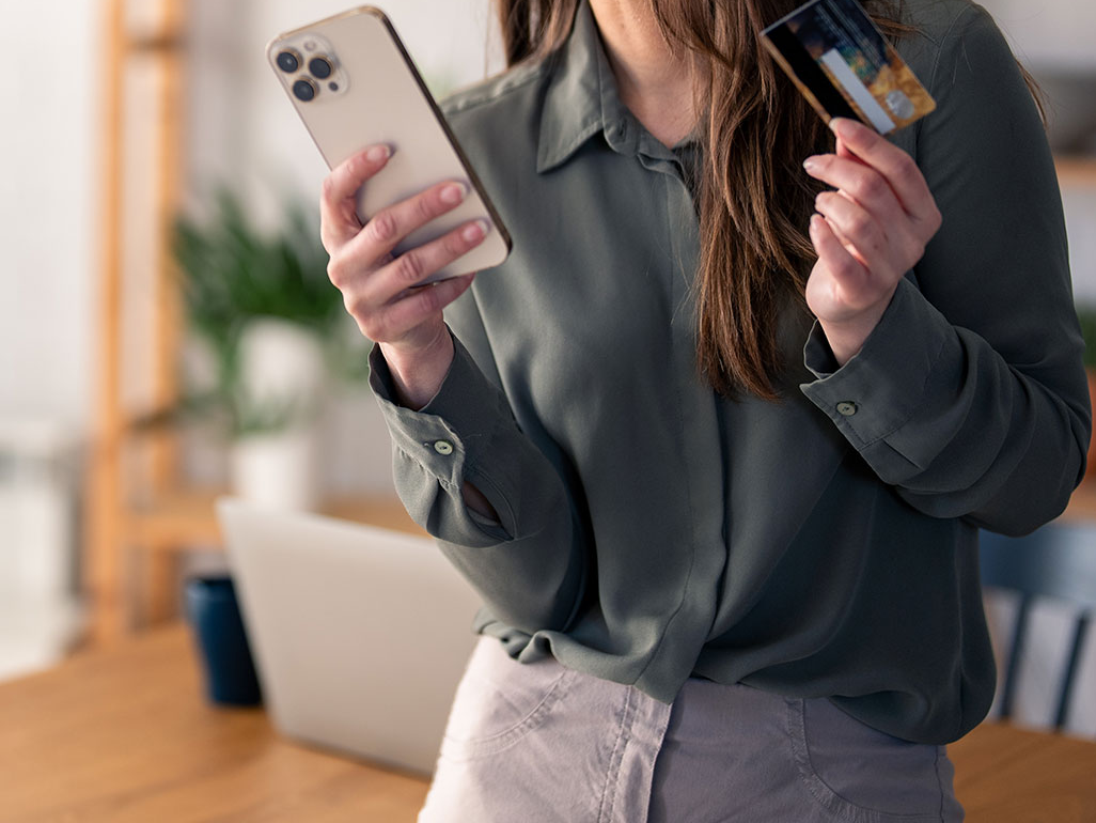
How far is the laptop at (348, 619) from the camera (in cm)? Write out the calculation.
Edges: (226, 546), (480, 606)
Physical span ≈ 20.4 cm
Span in the image = √((480 − 226)² + (606 − 546)²) = 261 px
Focal length ≈ 1730 px
Depth = focal length × physical span ÷ span in the image = 1730 × 20.4 ÷ 261 = 135.2 cm
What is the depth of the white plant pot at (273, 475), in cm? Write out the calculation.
Edges: (231, 469), (317, 469)
Physical span ≈ 14.8 cm
Span in the image = 317 − 231 = 86 px
Depth = focal length × physical span ÷ span in the image = 1730 × 14.8 ÷ 86 = 297.7 cm
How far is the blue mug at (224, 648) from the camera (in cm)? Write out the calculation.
Edges: (206, 574), (237, 707)
Physical span ≈ 11.7 cm
Span in the image = √((237 − 206)² + (707 − 574)²) = 137 px
Depth = focal length × physical span ÷ span in the image = 1730 × 11.7 ÷ 137 = 147.7 cm
